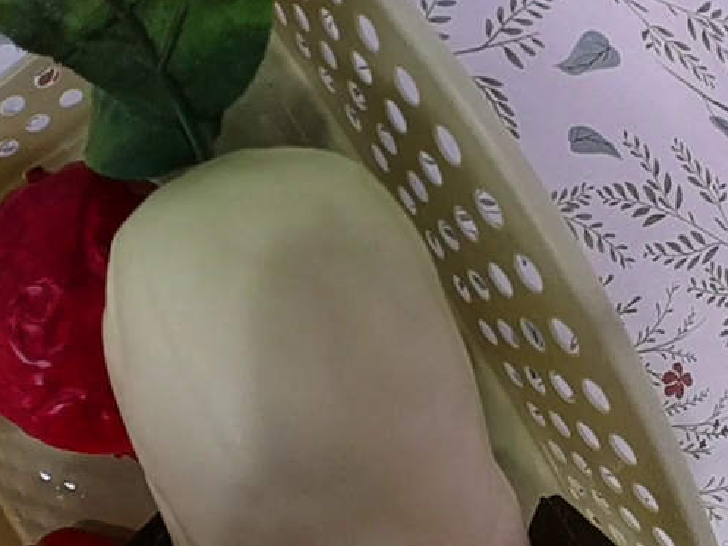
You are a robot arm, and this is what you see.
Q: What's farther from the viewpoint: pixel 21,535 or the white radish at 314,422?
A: Looks like pixel 21,535.
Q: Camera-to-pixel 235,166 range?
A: The camera is 0.070 meters from pixel 235,166.
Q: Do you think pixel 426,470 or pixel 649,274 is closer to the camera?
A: Pixel 426,470 is the nearer one.
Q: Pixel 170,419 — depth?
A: I'd estimate 0.064 meters.
